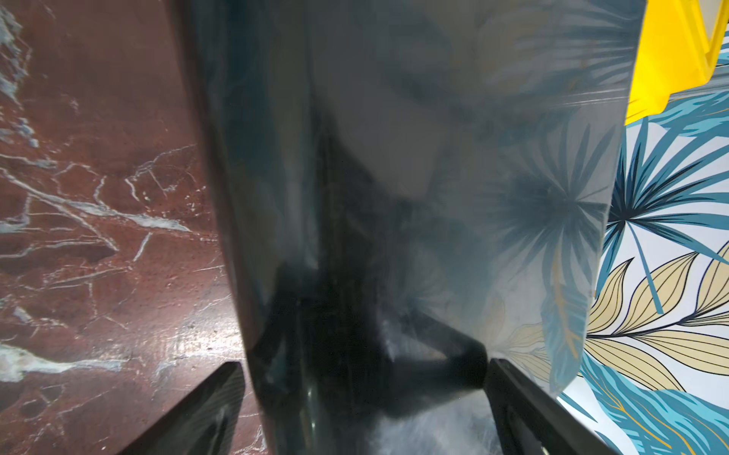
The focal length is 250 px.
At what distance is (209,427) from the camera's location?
7.7 centimetres

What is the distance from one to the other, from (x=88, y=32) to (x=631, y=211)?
0.92 m

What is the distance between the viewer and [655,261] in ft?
1.84

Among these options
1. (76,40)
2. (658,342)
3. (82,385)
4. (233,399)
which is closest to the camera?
(233,399)

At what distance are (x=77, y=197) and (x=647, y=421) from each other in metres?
0.98

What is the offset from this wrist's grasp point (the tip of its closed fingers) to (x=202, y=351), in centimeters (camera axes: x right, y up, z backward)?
(-13.7, -4.9, -12.1)

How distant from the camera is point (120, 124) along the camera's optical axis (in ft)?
0.54

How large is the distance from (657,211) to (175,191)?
0.88 metres

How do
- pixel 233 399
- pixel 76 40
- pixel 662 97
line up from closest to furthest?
pixel 233 399 → pixel 76 40 → pixel 662 97

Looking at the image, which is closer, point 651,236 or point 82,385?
point 82,385

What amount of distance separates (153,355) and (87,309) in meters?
0.06

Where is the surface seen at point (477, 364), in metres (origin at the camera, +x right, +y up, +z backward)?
(0.048, -0.054, -0.107)

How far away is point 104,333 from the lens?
18.1 cm

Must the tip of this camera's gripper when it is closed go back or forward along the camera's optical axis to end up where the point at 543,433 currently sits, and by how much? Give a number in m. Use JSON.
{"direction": "back", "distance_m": 0.028}

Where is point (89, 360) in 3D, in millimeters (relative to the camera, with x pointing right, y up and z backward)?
(-194, -88, -179)

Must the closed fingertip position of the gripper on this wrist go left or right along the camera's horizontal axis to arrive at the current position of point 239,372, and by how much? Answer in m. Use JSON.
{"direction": "left", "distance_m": 0.046}

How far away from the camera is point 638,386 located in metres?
0.57

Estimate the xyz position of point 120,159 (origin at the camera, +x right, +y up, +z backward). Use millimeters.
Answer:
(-161, 42, -169)

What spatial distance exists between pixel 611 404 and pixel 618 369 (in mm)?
82

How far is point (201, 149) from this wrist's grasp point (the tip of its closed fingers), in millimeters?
182

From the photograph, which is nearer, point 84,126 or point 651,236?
point 84,126

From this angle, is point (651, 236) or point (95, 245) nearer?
point (95, 245)

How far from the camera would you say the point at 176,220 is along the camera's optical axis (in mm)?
191

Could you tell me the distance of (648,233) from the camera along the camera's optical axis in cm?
57.3

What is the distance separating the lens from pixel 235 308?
22.2 centimetres

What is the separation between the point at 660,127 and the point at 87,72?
3.089 ft

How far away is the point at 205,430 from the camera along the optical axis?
0.07 meters
